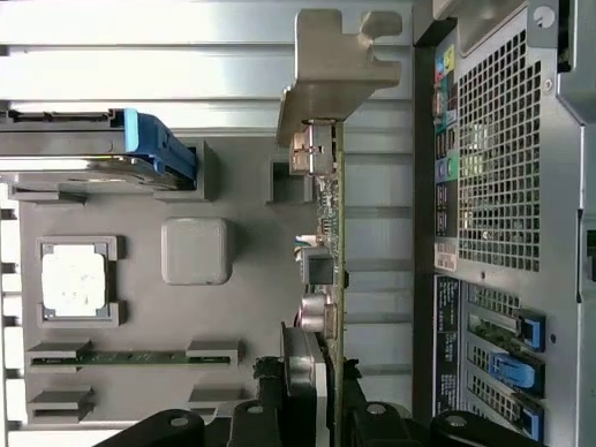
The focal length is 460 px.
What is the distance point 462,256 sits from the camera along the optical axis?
0.279 metres

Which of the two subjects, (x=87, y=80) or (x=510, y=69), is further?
(x=87, y=80)

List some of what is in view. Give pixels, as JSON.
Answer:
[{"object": "gpu", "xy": [325, 249]}]

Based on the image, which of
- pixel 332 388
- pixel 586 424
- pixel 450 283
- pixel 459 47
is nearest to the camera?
pixel 332 388

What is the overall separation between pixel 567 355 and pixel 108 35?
13.56 inches

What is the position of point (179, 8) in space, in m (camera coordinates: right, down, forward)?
(-0.087, -0.157, 0.332)

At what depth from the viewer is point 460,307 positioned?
325mm

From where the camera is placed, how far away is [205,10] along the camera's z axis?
0.333m

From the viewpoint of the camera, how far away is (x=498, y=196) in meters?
0.236

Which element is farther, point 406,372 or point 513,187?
point 406,372

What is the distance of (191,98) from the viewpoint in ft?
1.091

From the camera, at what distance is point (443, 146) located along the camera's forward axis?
1.020 feet

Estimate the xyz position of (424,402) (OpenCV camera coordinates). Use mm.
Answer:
(91, 130, 325)

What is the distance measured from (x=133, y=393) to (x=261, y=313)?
11.1 centimetres

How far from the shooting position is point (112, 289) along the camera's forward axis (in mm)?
318

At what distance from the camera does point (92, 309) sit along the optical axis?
1.009ft

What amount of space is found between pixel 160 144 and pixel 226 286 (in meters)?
0.160
